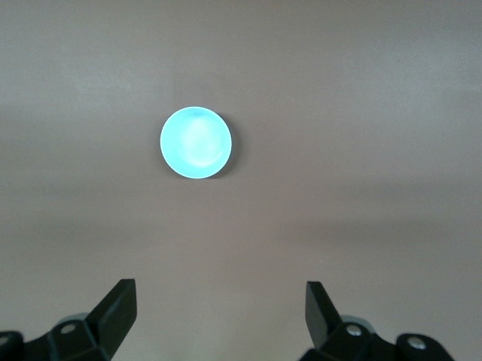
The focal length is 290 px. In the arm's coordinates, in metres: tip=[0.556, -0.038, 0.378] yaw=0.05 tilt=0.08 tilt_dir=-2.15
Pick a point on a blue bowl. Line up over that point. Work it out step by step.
Blue bowl: at (196, 142)
Going straight down, the gripper lands at: (244, 177)
Offset right in the picture ≈ -0.085 m
Offset up in the picture ≈ 0.066 m
Picture right, in the arm's axes = (cos(yaw), sin(yaw)) = (cos(0.05), sin(0.05)) = (0.999, 0.050)
Picture up, in the arm's axes = (-sin(yaw), cos(yaw)) = (-0.050, 0.999)
Move = offset right × picture right + offset up × picture up = -0.085 × (0.999, 0.050) + 0.066 × (-0.050, 0.999) = (-0.088, 0.062) m
Target = tip + move = (0.556, -0.038) + (-0.088, 0.062) = (0.468, 0.024) m
Distance to move = √((-0.088)² + 0.062²) = 0.108 m
Lined up already (within 0.02 m)? 0.108 ≥ 0.02, so no
